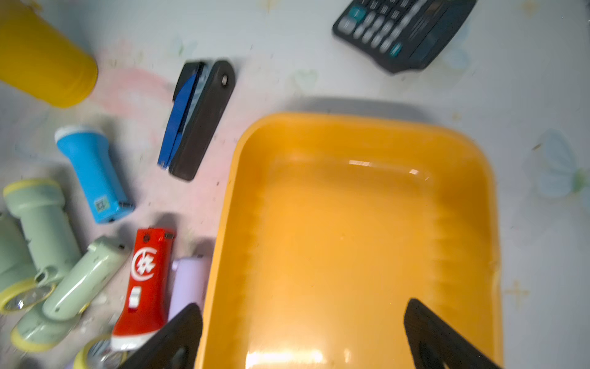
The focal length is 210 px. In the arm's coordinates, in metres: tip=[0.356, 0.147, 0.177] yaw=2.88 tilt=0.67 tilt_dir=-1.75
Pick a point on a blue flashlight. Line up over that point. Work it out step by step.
Blue flashlight: at (83, 142)
Where the gripper would land: (307, 264)
Offset right in the image ≈ -0.282 m
Offset up in the image ≈ 0.136 m
Image right, in the arm's axes = (cos(yaw), sin(yaw)) = (cos(2.88), sin(2.88)) = (-0.966, 0.259)
Image up, in the arm's axes = (-sin(yaw), cos(yaw)) = (-0.259, -0.966)
Move = offset right × image right + offset up × image up = -0.282 × (-0.966, 0.259) + 0.136 × (-0.259, -0.966) = (0.237, -0.204) m
Goal = tip + move = (0.356, 0.147) + (0.237, -0.204) = (0.593, -0.057) m
Distance to move = √(0.237² + (-0.204)²) = 0.313 m
Lined up already (within 0.02 m)? 0.313 ≥ 0.02, so no
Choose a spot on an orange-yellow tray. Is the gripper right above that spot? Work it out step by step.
Orange-yellow tray: at (359, 224)
Where the gripper would land: (307, 264)
Offset right in the image ≈ 0.065 m
Offset up in the image ≈ 0.044 m
Image right, in the arm's axes = (cos(yaw), sin(yaw)) = (cos(2.88), sin(2.88)) = (-0.966, 0.259)
Image up, in the arm's axes = (-sin(yaw), cos(yaw)) = (-0.259, -0.966)
Move = offset right × image right + offset up × image up = 0.065 × (-0.966, 0.259) + 0.044 × (-0.259, -0.966) = (-0.074, -0.026) m
Goal = tip + move = (0.356, 0.147) + (-0.074, -0.026) = (0.282, 0.121) m
Distance to move = √((-0.074)² + (-0.026)²) = 0.078 m
Lined up (within 0.02 m)? 0.078 ≥ 0.02, so no
